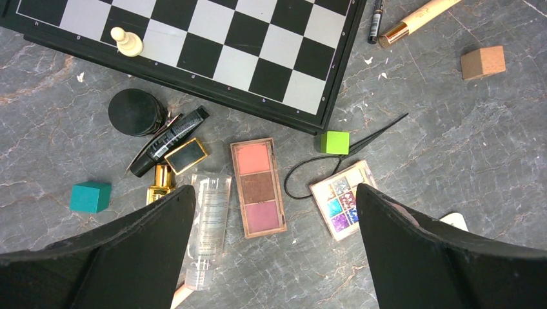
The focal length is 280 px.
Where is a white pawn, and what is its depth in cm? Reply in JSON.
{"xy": [129, 43], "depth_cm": 24.5}
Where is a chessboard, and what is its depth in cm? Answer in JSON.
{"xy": [253, 54], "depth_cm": 27.1}
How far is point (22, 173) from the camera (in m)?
0.281
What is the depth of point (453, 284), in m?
0.066
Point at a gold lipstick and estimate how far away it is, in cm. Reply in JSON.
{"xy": [164, 185], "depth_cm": 28.4}
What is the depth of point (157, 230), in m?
0.102
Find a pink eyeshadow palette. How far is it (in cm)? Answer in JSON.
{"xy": [255, 165], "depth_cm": 30.6}
